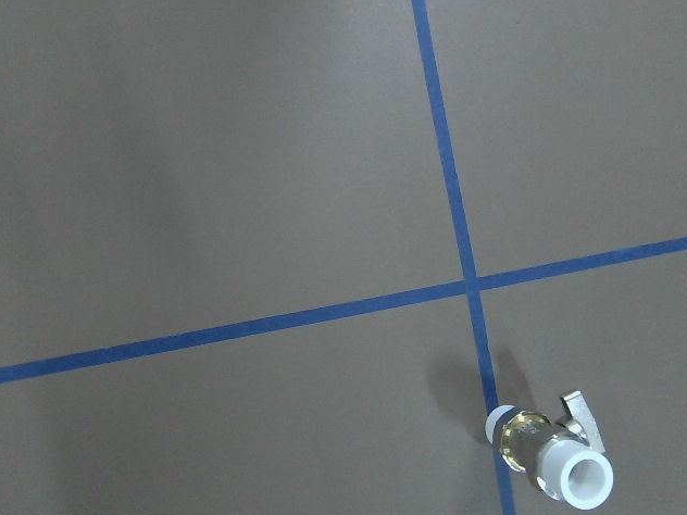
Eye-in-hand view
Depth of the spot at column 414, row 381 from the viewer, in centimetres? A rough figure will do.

The estimated depth of the spot at column 414, row 381 from the camera is 37 centimeters.

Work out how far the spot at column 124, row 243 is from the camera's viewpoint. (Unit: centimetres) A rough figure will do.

The distance from the camera to the spot at column 124, row 243 is 34 centimeters.

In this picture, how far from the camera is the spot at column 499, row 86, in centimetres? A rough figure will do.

The spot at column 499, row 86 lies at roughly 38 centimeters from the camera.

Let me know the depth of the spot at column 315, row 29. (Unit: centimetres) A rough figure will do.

The spot at column 315, row 29 appears at a camera distance of 36 centimeters.

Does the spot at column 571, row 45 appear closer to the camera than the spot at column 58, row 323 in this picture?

No.

